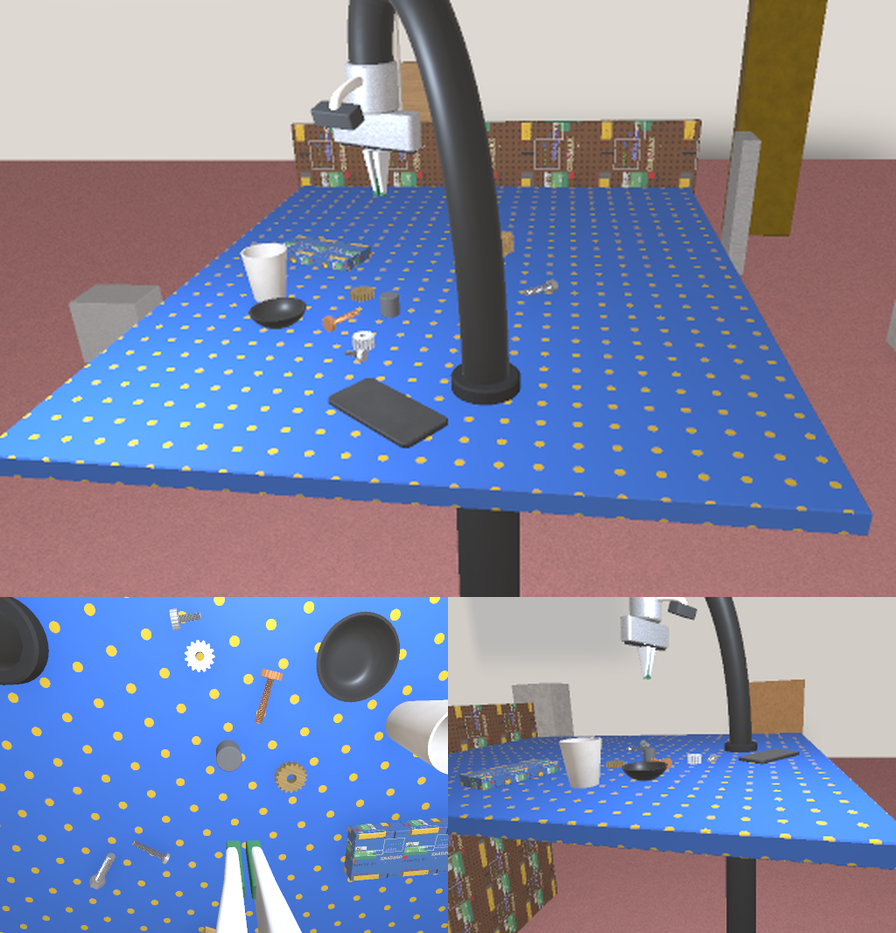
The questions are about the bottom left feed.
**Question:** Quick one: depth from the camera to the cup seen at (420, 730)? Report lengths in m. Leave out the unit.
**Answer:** 0.261

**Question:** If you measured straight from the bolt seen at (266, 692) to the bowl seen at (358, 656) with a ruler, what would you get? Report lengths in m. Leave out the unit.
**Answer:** 0.112

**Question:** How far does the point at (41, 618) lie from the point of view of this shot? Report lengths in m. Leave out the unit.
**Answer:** 0.274

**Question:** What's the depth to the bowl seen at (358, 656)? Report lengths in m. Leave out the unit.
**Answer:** 0.294

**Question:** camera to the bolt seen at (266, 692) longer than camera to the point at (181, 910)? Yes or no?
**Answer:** No.

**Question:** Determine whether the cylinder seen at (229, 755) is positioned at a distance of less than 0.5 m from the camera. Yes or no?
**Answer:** Yes.

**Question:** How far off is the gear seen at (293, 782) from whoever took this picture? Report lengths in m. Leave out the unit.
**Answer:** 0.339

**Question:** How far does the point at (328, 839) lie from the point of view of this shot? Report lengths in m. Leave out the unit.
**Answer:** 0.384

